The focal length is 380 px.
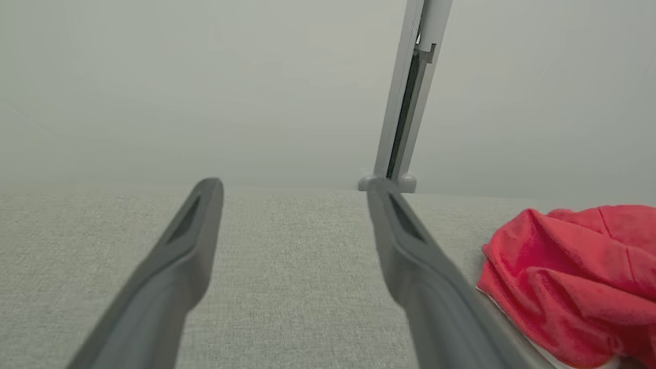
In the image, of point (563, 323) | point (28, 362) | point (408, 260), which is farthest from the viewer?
point (563, 323)

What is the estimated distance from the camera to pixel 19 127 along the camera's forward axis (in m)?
0.63

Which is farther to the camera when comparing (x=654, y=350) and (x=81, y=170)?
(x=81, y=170)

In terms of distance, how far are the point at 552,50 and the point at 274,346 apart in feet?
2.45

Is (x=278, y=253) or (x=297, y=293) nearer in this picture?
(x=297, y=293)

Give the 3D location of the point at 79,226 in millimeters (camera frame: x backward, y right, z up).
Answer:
(-325, -225, -38)

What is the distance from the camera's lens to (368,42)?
0.65 m

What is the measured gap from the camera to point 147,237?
31.9 centimetres

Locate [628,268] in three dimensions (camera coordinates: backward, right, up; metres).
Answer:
(-0.235, 0.188, -0.052)

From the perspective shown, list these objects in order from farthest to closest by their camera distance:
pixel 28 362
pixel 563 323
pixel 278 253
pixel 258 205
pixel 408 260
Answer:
pixel 258 205
pixel 278 253
pixel 563 323
pixel 28 362
pixel 408 260

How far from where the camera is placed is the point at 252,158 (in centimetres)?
71.9

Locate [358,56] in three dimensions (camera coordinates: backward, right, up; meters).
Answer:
(-0.662, 0.054, 0.224)

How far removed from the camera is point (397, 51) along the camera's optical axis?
66.8cm

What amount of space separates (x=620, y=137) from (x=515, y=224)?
2.246 ft

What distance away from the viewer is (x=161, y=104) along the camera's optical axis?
2.131 feet

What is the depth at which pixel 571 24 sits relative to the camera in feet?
2.27

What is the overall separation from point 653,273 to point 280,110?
574 mm

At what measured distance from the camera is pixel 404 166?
2.579 feet

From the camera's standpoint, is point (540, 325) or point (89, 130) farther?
point (89, 130)

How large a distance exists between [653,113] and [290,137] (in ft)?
2.50

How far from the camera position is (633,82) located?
758mm

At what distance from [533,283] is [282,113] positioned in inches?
20.51

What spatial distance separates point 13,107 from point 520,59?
91.9 centimetres
